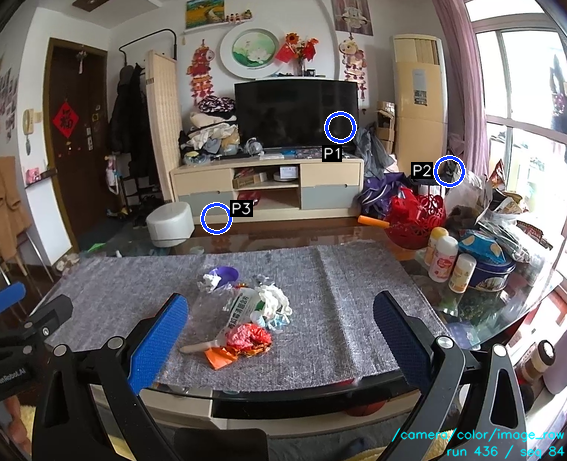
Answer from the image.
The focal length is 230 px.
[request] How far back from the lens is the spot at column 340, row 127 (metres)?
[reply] About 1.86 m.
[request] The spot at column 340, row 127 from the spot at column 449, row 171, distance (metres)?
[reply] About 1.04 m.
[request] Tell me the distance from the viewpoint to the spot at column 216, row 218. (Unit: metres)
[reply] About 1.77 m.
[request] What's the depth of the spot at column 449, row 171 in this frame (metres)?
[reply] About 1.53 m.
